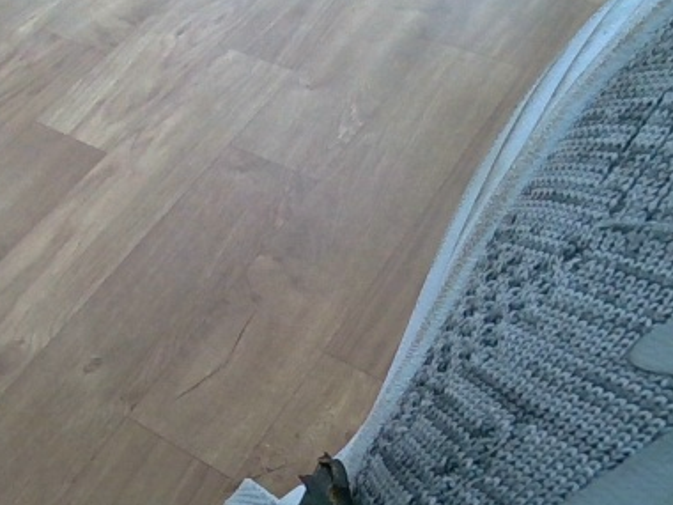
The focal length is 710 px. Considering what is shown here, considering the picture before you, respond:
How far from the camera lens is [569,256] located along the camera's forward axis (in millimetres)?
89

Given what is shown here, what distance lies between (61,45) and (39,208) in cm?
26.5

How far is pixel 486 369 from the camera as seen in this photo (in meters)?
0.08

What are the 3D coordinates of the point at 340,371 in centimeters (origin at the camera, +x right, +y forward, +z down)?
(0.3, 58.0, 9.8)

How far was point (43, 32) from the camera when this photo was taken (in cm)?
88.0

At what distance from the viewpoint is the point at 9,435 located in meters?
0.55

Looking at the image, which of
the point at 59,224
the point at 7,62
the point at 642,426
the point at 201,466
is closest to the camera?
the point at 642,426

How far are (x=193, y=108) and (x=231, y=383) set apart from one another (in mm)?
340

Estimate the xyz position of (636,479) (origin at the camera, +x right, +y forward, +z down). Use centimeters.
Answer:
(2.9, 6.8, 2.2)

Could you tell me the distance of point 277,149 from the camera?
0.74 m

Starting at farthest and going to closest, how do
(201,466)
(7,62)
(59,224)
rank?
(7,62)
(59,224)
(201,466)

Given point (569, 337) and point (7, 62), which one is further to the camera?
point (7, 62)

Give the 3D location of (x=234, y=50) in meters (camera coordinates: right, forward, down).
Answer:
(-0.119, 0.841, -0.232)

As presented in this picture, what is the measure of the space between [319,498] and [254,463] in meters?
0.48

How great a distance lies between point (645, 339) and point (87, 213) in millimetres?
679

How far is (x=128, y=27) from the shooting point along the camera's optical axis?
0.88m

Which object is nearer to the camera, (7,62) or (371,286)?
(371,286)

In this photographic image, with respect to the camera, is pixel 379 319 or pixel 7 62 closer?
pixel 379 319

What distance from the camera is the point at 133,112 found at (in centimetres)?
78.0

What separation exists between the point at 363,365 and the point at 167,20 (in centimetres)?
53.5

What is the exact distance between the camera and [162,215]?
0.69m

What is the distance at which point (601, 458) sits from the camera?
70mm
